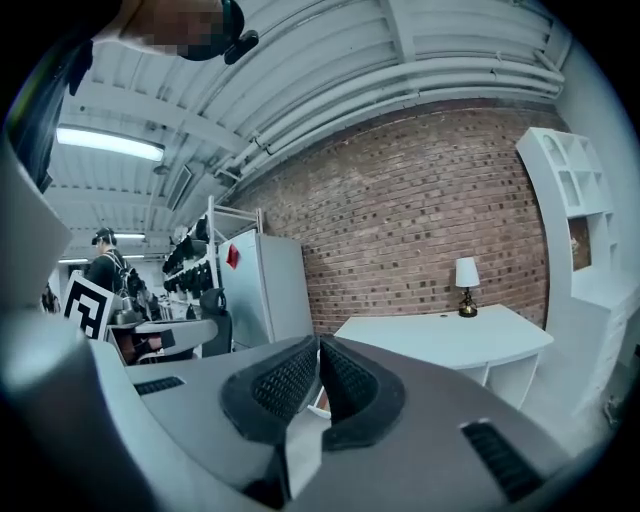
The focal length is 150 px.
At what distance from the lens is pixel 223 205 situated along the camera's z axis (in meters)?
2.140

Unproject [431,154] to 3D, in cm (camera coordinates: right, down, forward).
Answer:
(86.1, -80.9, 89.7)

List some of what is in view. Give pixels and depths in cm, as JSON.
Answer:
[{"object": "desk", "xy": [439, 339], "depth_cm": 62.4}]

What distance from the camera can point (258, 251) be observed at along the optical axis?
3.046 ft

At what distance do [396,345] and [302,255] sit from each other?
107.8cm

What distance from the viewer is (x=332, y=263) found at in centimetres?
131.2

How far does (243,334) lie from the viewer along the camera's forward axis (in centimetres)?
100.9

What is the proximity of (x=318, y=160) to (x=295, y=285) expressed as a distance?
3.993 feet

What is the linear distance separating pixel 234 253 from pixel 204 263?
41.3 centimetres

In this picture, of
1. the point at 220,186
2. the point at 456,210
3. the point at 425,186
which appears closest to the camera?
the point at 456,210

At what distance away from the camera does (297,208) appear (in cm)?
147.4

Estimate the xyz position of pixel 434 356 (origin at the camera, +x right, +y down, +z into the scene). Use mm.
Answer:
(511, 452, 517)

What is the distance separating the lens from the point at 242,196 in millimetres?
1918

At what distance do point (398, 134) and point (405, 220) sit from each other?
77.7 cm

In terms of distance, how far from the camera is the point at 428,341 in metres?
0.647

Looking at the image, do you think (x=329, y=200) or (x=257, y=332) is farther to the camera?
(x=329, y=200)

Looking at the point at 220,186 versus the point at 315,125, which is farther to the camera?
the point at 220,186

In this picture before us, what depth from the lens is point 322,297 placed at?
4.475ft
